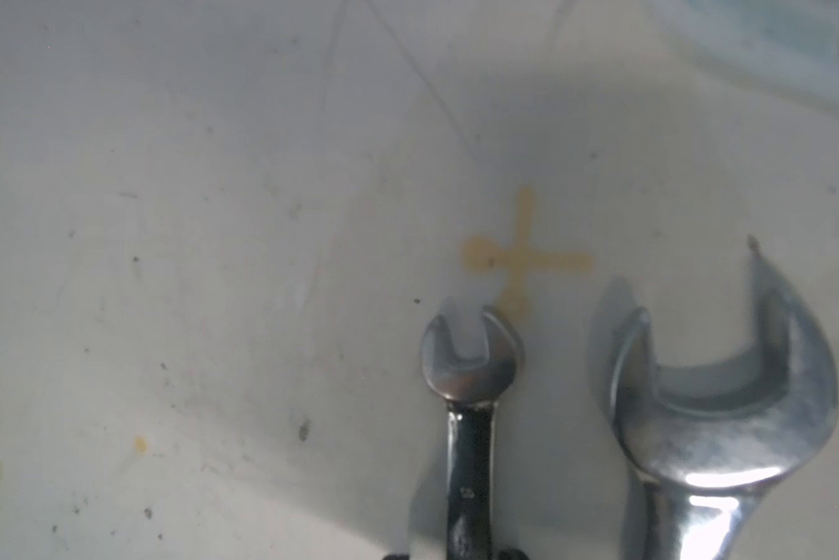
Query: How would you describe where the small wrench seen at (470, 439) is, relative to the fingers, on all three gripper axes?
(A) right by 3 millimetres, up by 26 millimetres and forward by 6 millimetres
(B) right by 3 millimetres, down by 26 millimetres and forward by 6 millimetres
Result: A
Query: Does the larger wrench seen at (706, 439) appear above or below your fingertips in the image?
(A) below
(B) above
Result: B
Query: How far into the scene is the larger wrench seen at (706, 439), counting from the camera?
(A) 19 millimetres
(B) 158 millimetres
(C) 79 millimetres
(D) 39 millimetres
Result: C
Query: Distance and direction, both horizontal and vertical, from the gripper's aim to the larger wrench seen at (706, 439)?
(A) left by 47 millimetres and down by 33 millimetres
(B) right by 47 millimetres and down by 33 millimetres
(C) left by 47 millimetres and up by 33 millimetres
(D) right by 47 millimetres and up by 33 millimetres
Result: D
